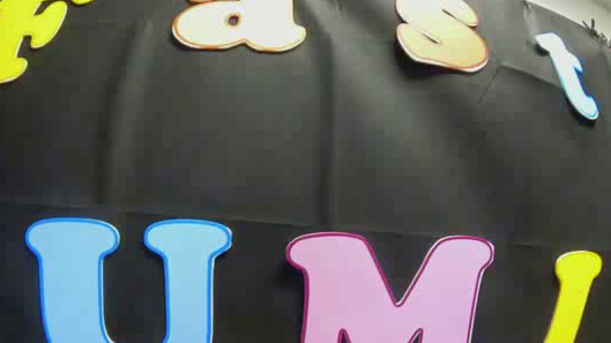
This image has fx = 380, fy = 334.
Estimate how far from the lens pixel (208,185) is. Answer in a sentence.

From the lens, pixel (208,185) is about 48.3 cm away.

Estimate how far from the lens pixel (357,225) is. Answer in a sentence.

From the lens, pixel (357,225) is about 50.8 cm away.

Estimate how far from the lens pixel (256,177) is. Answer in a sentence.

From the lens, pixel (256,177) is about 49.8 cm away.

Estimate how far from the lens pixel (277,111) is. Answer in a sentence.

From the lens, pixel (277,111) is about 52.7 cm away.

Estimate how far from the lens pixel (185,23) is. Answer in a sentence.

From the lens, pixel (185,23) is about 53.8 cm away.

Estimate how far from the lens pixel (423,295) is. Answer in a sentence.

From the lens, pixel (423,295) is about 50.9 cm away.

